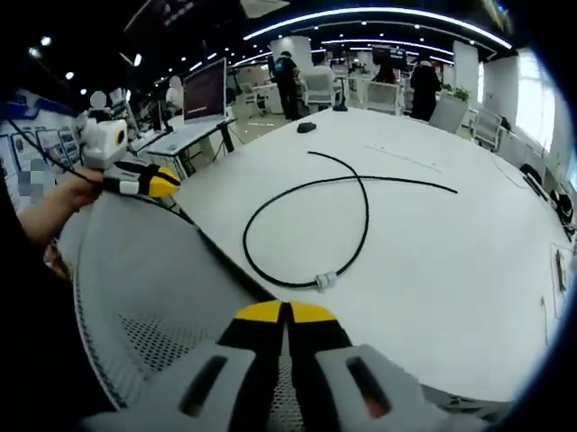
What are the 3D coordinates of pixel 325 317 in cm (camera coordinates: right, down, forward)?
(2.2, 5.6, 9.5)

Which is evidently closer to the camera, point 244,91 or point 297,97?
point 297,97

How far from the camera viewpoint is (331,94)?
2.448m

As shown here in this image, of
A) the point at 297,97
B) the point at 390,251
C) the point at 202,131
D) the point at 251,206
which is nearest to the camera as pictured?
the point at 390,251

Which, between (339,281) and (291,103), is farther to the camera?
(291,103)

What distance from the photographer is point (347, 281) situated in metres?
0.269

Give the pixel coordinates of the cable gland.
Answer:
[325,282]

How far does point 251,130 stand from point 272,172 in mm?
3271

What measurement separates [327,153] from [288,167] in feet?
0.462

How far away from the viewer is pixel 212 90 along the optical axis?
541 millimetres

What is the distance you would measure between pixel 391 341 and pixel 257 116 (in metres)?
4.872

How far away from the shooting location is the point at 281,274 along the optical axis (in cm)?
30.1

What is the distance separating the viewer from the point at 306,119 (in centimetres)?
90.8

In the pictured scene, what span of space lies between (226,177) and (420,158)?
62.7 centimetres

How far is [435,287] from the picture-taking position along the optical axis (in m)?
0.216

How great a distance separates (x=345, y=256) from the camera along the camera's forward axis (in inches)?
11.88

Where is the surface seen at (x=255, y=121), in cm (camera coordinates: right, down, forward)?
(-73.4, -222.7, 392.4)

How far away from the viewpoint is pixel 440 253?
0.831ft
